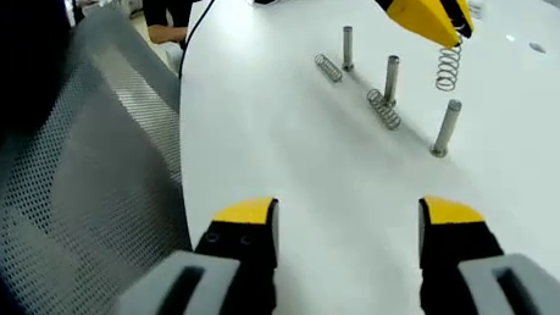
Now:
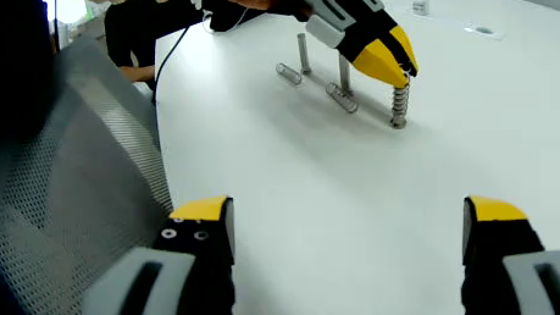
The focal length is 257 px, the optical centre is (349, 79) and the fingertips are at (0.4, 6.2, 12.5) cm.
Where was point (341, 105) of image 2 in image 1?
[382, 116]
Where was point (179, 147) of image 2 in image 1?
[200, 136]
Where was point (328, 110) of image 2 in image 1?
[367, 119]
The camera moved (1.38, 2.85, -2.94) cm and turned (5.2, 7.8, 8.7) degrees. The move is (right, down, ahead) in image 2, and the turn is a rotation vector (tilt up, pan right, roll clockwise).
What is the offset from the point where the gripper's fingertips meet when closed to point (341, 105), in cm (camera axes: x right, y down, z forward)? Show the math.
Same point in image 1: (382, 116)
Lens distortion: small
With the camera's turn undone = (382, 116) rotated by (-5.2, -7.8, -8.7) degrees = (354, 137)
Shift in y = 137 − 105 = 32 px
Pixels from centre = 137 − 79 = 58 px
Depth = (focal length × move down − pixels from centre × move ahead) / shift = (257 × 2.85 − 58 × (-2.94)) / 32 = (732.45 − (-170.52)) / 32 = 902.97 / 32 = 28.2 cm
Right of the camera = (x − centre x) × depth / focal length = (341 − 349) × 28.2 / 257 = -0.9 cm
Down from the camera = (y − centre y) × depth / focal length = (105 − 79) × 28.2 / 257 = 2.9 cm
From the fingertips = (right, down, depth) − fingertips = (-0.9, 2.9, 28.2) − (0.4, 6.2, 12.5) = (-1.3, -3.3, 15.7) cm
Is that point where the fingertips would close? no
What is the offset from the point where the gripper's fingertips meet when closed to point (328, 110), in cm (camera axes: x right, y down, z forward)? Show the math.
Same point in image 1: (367, 119)
Lens distortion: small
With the camera's turn undone = (367, 119) rotated by (-5.2, -7.8, -8.7) degrees = (340, 143)
Shift in y = 143 − 110 = 33 px
Pixels from centre = 143 − 79 = 64 px
Depth = (focal length × move down − pixels from centre × move ahead) / shift = (257 × 2.85 − 64 × (-2.94)) / 33 = (732.45 − (-188.16)) / 33 = 920.61 / 33 = 27.9 cm
Right of the camera = (x − centre x) × depth / focal length = (328 − 349) × 27.9 / 257 = -2.3 cm
Down from the camera = (y − centre y) × depth / focal length = (110 − 79) × 27.9 / 257 = 3.4 cm
From the fingertips = (right, down, depth) − fingertips = (-2.3, 3.4, 27.9) − (0.4, 6.2, 12.5) = (-2.7, -2.8, 15.4) cm
Is that point where the fingertips would close? no
